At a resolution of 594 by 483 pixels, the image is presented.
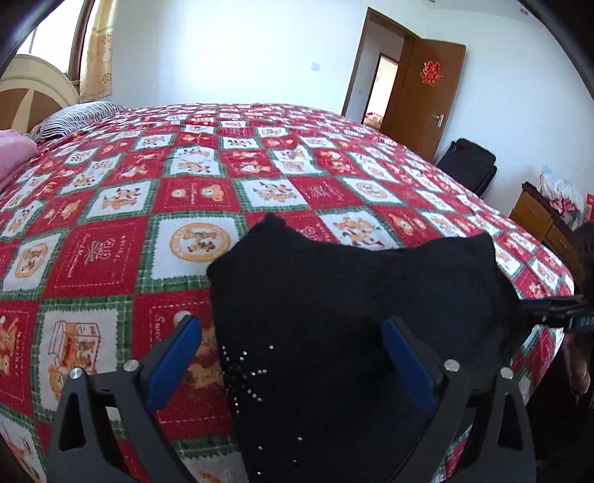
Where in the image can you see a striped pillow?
[74, 119]

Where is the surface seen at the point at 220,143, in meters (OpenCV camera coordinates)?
(-0.143, -0.226, 0.413)

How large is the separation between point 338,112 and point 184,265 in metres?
2.644

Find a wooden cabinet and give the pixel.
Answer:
[538,219]

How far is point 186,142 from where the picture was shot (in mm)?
377

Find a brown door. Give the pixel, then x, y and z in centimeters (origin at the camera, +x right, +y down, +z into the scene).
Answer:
(423, 93), at (155.0, -185.3, 179.7)

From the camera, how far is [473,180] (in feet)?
4.963

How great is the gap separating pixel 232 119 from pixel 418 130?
7.995ft

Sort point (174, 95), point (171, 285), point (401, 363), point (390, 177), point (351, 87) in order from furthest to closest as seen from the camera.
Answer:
1. point (351, 87)
2. point (174, 95)
3. point (390, 177)
4. point (171, 285)
5. point (401, 363)

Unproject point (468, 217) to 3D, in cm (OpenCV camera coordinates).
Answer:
(39.6, -7.9, 38.4)

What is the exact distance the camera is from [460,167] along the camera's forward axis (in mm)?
1647

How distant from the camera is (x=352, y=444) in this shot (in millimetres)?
79

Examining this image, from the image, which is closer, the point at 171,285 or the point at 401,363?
the point at 401,363

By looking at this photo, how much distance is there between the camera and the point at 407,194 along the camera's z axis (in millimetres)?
374

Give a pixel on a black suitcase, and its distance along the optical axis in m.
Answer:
(472, 167), 1.531 m

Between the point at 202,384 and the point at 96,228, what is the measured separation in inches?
7.04

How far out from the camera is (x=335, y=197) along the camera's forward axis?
0.987 feet

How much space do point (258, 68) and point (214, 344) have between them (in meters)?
2.369

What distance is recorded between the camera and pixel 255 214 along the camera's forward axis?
0.232 metres

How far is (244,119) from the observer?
25.96 inches

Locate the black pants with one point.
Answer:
[356, 297]

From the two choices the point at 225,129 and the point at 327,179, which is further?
the point at 225,129
